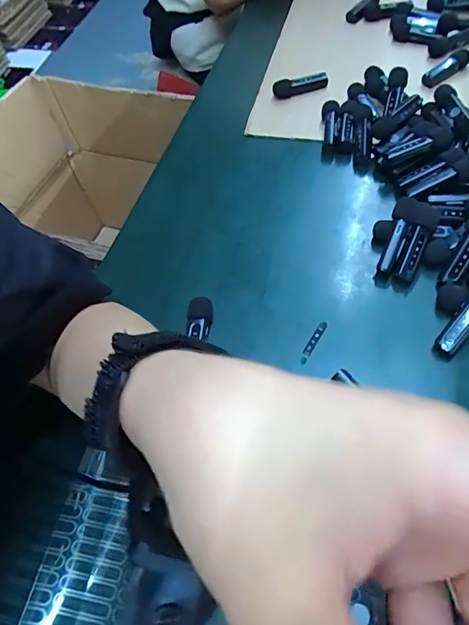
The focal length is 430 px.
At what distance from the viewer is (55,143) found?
33.58 inches

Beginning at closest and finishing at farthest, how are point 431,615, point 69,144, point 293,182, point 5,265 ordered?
1. point 431,615
2. point 5,265
3. point 293,182
4. point 69,144

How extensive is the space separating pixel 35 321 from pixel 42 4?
2.730m

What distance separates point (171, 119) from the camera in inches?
27.45

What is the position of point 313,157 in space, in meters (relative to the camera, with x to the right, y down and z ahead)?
(0.084, -0.166, 0.441)

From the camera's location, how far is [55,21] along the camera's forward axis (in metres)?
2.241

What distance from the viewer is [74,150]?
85.4 cm

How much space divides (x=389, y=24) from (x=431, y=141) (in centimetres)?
25.7

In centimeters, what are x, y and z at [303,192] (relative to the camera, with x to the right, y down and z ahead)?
(6.9, -12.0, 41.5)

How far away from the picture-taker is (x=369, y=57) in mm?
572

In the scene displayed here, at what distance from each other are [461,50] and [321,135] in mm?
204

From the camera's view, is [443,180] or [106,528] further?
[443,180]

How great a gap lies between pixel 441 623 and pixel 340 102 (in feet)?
1.514

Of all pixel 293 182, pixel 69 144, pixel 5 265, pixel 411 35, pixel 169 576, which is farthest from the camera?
pixel 69 144

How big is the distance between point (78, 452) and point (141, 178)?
0.668 metres

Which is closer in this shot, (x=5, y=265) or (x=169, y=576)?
(x=169, y=576)

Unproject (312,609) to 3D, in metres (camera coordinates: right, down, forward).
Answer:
(0.014, 0.052, 0.081)

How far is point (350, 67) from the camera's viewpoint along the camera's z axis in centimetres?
63.2

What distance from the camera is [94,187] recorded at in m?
0.936

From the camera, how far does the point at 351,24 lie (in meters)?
0.564

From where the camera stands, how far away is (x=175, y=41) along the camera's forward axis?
841 mm

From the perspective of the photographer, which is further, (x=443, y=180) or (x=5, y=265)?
(x=443, y=180)
